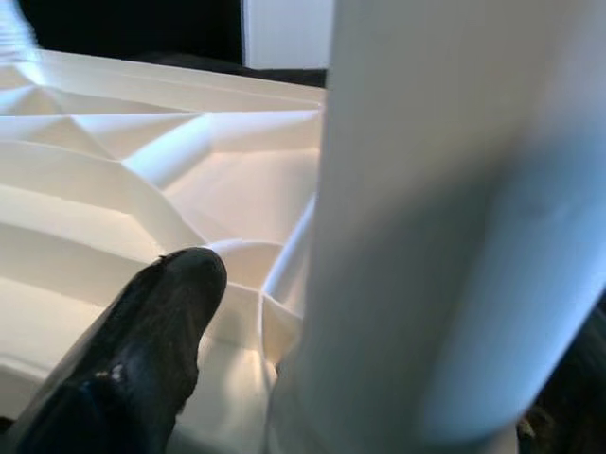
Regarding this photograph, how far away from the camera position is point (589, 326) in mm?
59

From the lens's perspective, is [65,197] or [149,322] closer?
[149,322]

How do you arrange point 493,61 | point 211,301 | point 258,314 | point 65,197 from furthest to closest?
point 65,197
point 258,314
point 211,301
point 493,61

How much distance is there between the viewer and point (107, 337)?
6.0 cm

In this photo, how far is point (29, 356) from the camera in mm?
116

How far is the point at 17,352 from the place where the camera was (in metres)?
0.116

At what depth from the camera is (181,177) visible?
0.809ft

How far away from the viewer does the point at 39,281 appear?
0.501 feet

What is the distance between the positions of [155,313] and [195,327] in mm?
14

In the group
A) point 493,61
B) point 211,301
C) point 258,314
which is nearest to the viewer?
point 493,61

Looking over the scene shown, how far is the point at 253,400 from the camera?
0.104 meters

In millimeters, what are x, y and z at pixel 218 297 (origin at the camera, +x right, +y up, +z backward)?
(-21, -19, -94)

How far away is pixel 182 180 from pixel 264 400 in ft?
0.564

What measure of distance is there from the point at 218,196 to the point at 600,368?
202 millimetres

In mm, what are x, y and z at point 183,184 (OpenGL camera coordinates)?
(-75, 23, -239)

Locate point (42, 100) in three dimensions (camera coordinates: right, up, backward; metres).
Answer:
(-0.221, 0.102, -0.323)

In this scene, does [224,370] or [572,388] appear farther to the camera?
[224,370]

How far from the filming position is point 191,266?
8.3cm

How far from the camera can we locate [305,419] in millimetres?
76

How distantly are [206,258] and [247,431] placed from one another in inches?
1.78

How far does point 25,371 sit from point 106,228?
0.306 feet

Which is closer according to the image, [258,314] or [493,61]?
[493,61]

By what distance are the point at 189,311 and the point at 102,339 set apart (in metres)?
0.018
